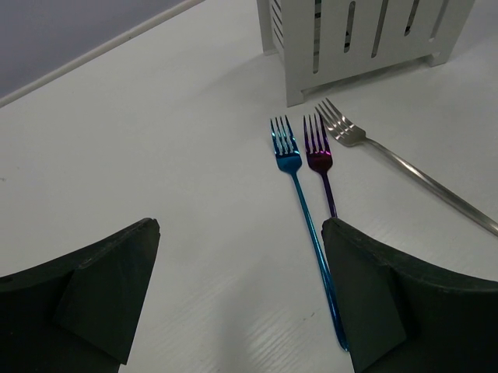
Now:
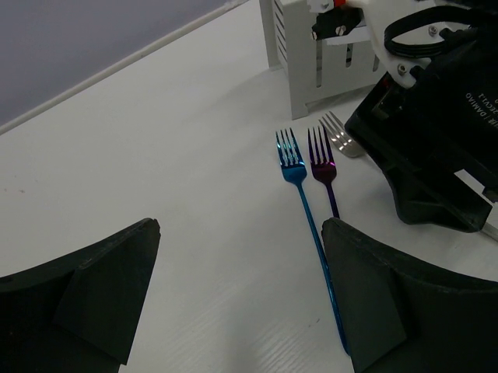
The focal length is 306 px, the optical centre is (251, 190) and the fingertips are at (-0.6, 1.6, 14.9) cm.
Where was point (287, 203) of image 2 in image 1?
[282, 193]
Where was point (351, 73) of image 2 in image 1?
[349, 59]
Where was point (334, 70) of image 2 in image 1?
[332, 55]
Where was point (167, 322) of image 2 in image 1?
[158, 315]
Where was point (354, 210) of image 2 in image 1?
[351, 203]
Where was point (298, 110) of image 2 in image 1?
[293, 97]
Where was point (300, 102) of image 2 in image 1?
[296, 88]
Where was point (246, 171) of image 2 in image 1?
[240, 160]
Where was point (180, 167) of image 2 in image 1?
[172, 156]
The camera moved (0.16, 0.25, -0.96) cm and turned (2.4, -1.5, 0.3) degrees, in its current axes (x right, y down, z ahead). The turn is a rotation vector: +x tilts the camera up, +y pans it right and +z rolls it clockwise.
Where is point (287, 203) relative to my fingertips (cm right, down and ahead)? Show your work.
Match in image 1: (282, 193)
Lens distortion: small
With the camera's turn undone = (282, 193) rotated by (-2.4, 1.5, -0.3) degrees = (290, 206)
Shift in x = 290 − 287 = 3 px, too small to triangulate
Depth by eye ≈ 29.3 cm
Right of the camera = (x − centre x) × depth ÷ focal length = (287 − 251) × 29.3 ÷ 306 = 3.4 cm
Down from the camera = (y − centre y) × depth ÷ focal length = (203 − 190) × 29.3 ÷ 306 = 1.2 cm
Offset = (right, down, depth) − fingertips = (3.4, 1.2, 29.3) − (-0.6, 1.6, 14.9) = (4.0, -0.4, 14.4) cm
Between the fingers? no
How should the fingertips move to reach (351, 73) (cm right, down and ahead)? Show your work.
Match in image 1: (349, 59)
Lens distortion: small
With the camera's turn undone = (349, 59) rotated by (-2.4, 1.5, -0.3) degrees = (356, 72)
Shift in x = 356 − 351 = 5 px, too small to triangulate
Depth by eye ≈ 31.9 cm
Right of the camera ≈ 10.6 cm
Down from the camera ≈ -12.4 cm
Offset = (right, down, depth) − fingertips = (10.6, -12.4, 31.9) − (-0.6, 1.6, 14.9) = (11.2, -14.0, 17.0) cm
Between the fingers? no
